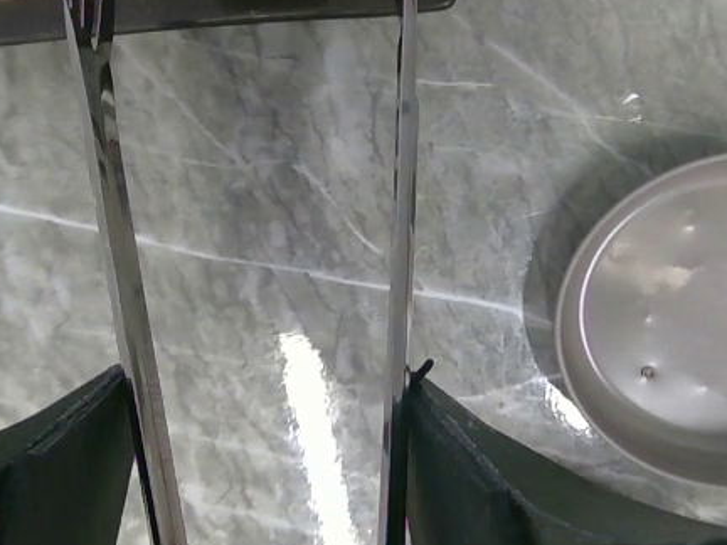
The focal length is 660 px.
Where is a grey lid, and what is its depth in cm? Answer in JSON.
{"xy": [694, 322], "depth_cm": 23.4}
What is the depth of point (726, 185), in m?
0.22
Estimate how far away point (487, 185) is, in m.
0.24
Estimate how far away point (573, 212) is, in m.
0.24
